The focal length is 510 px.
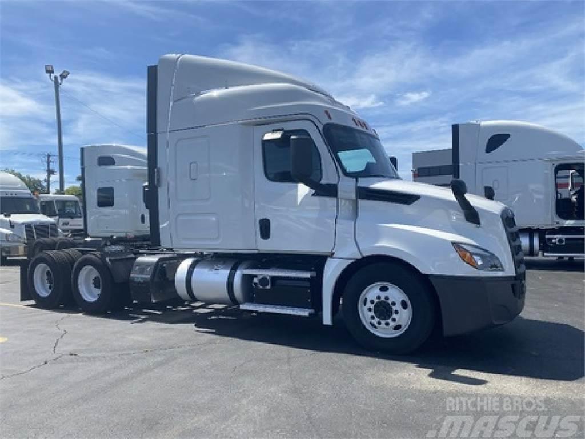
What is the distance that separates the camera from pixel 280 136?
264 inches

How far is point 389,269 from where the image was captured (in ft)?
19.0

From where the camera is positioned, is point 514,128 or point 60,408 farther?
point 514,128

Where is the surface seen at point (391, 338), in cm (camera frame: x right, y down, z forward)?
(111, 134, 578)

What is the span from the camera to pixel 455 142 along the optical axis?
1505 centimetres

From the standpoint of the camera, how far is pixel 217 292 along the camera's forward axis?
7188 millimetres

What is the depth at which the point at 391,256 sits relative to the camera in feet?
19.0

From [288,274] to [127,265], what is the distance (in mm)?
3297

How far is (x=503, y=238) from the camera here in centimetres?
566

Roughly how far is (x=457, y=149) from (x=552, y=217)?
320 centimetres

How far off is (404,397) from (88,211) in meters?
14.4

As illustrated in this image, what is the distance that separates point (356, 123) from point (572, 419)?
4.40 meters

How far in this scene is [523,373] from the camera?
5.13m

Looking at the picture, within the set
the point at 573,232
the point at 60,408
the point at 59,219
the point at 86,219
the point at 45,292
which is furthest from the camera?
the point at 59,219

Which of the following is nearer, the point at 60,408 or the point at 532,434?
the point at 532,434

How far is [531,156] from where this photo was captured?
1425 centimetres

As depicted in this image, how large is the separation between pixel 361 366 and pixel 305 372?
0.63m

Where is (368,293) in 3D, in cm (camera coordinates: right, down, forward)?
(88, 85, 592)

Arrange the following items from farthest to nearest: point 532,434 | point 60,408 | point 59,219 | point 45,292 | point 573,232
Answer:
point 59,219 > point 573,232 > point 45,292 > point 60,408 > point 532,434

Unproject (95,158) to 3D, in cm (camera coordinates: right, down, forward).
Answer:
(-615, -191, 1600)

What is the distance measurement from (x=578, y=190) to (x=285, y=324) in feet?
34.5

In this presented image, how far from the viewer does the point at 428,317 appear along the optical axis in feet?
18.3

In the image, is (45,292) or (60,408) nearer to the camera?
(60,408)
